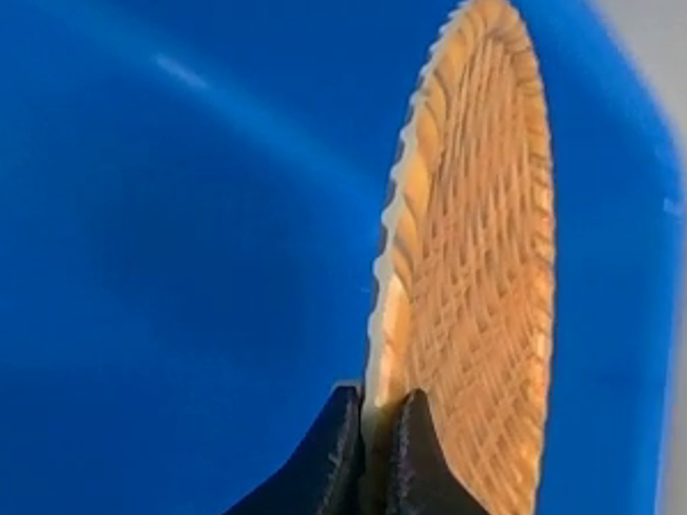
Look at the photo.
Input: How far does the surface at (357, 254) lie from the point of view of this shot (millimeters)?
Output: About 443mm from the camera.
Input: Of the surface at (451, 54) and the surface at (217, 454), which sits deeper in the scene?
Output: The surface at (217, 454), it's more distant.
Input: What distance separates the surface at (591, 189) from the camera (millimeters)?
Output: Estimated at 398mm.
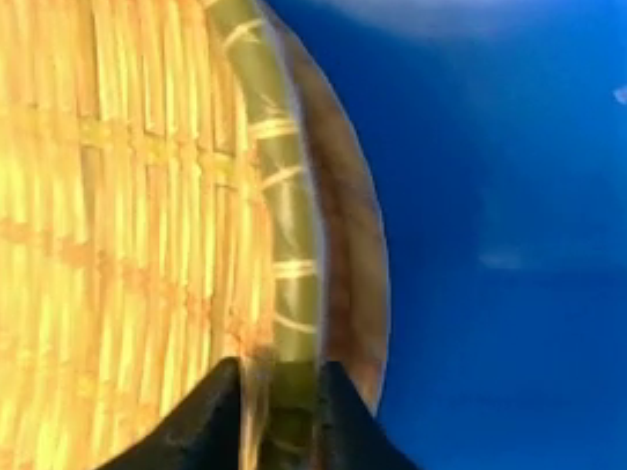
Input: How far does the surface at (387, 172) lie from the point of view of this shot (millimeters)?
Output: About 213mm from the camera.
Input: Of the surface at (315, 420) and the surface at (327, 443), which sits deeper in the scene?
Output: The surface at (315, 420), it's more distant.
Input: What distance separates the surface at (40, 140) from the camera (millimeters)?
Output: Estimated at 194mm.
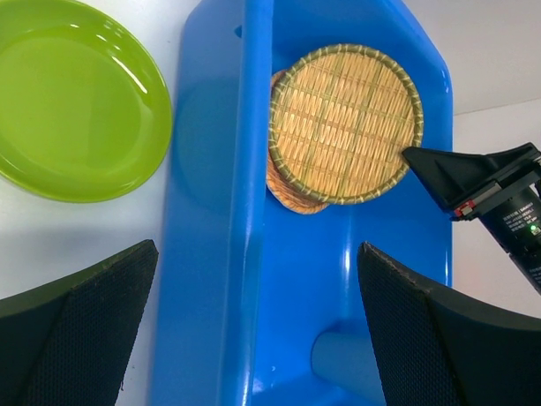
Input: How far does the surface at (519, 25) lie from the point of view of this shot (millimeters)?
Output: About 508mm from the camera.
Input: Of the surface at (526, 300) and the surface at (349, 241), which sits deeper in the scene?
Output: The surface at (526, 300), it's more distant.
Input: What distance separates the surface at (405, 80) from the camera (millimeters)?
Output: Estimated at 392mm.
